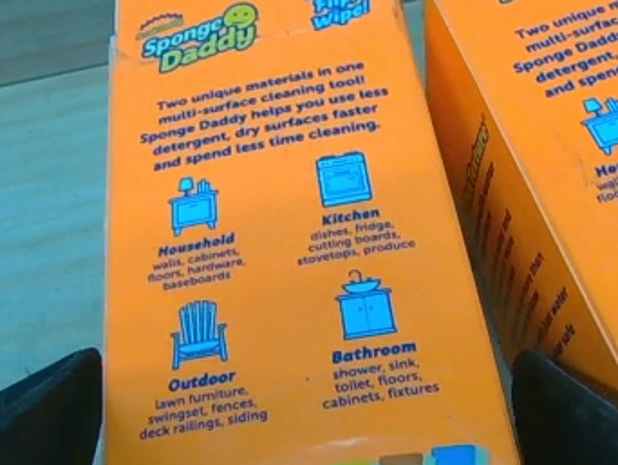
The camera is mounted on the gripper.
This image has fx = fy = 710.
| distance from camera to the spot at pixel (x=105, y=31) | 253 millimeters |
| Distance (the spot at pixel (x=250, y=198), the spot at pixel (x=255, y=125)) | 18 millimeters |
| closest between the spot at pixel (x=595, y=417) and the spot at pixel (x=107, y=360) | the spot at pixel (x=595, y=417) |
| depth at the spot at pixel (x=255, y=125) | 150 millimeters |
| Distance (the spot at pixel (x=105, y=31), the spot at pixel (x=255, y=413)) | 180 millimeters |
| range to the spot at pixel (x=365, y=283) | 127 millimeters |
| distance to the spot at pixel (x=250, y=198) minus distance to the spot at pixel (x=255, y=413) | 24 millimeters |
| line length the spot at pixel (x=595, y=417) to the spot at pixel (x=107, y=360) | 82 millimeters |
